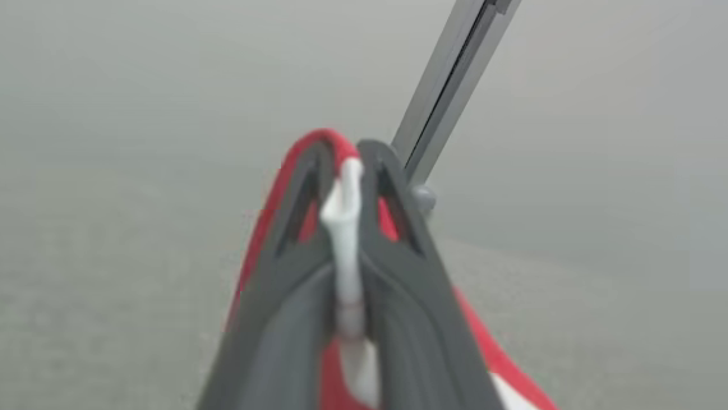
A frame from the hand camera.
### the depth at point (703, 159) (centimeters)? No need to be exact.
80 cm, roughly.

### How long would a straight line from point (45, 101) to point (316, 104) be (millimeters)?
approx 278 mm

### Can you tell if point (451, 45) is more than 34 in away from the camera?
no

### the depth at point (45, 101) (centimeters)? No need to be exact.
63 cm, roughly.

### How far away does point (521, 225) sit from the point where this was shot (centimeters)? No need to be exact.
Point (521, 225) sits about 83 cm away.

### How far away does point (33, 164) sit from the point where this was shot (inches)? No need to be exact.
Its depth is about 14 in.

